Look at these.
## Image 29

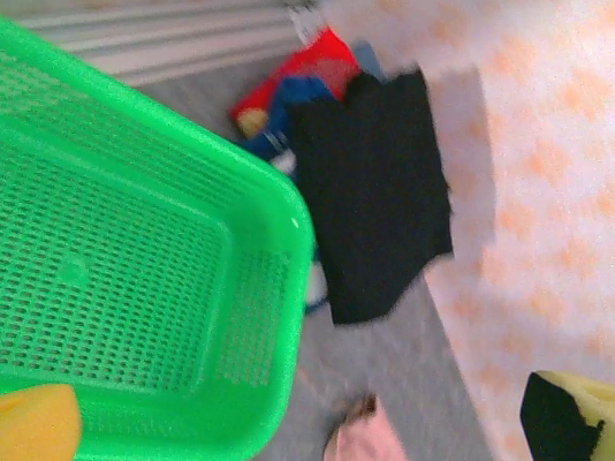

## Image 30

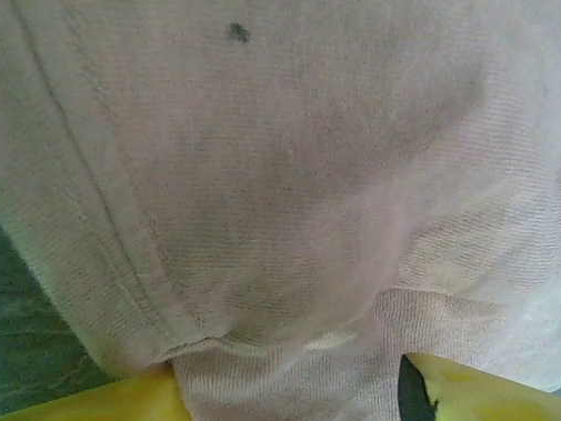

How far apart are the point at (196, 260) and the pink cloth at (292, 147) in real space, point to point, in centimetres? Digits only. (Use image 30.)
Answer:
2.8
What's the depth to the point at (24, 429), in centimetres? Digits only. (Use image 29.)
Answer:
7.2
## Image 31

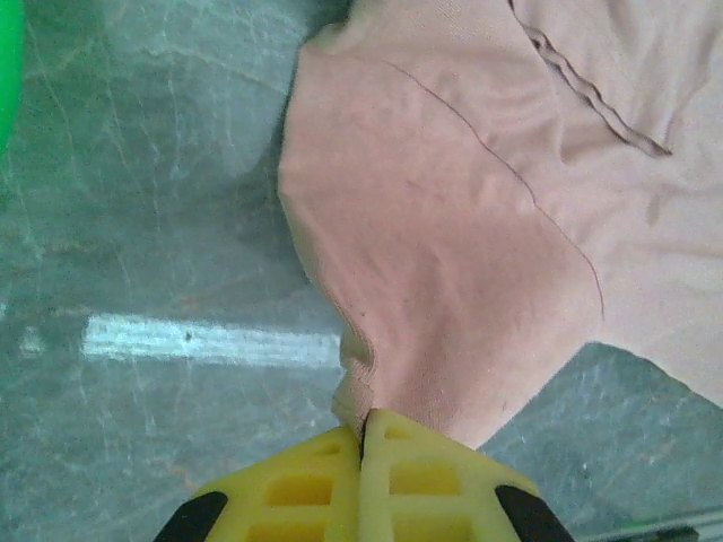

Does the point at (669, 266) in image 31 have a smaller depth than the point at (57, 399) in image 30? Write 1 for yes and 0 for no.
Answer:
0
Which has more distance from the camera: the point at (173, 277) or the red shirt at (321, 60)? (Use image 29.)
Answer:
red shirt at (321, 60)
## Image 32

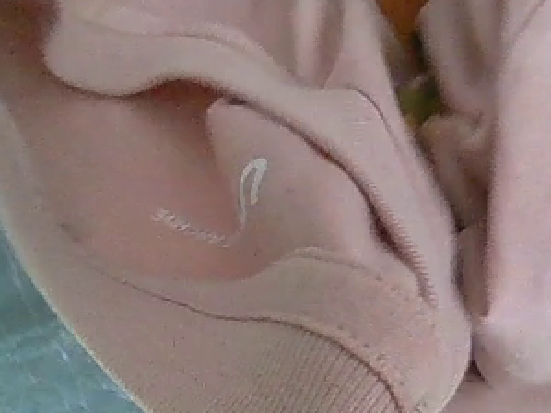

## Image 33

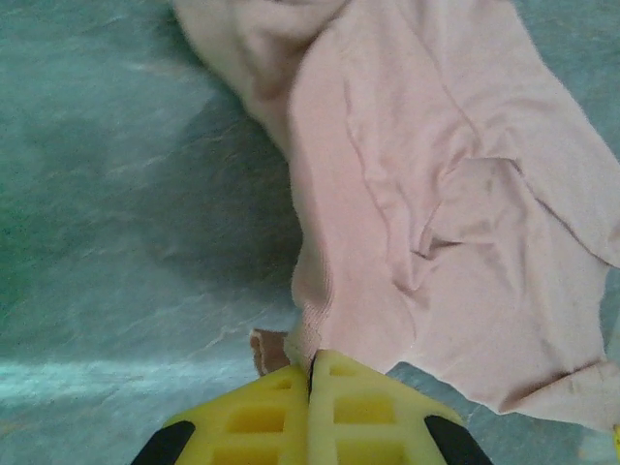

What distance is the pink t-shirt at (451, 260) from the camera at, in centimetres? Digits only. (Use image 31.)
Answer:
23.6
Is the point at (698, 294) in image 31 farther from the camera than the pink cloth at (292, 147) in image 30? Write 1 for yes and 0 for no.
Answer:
1
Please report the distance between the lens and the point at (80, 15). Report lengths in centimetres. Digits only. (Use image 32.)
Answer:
22.0
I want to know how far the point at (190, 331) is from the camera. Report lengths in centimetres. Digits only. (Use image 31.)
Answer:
19.8
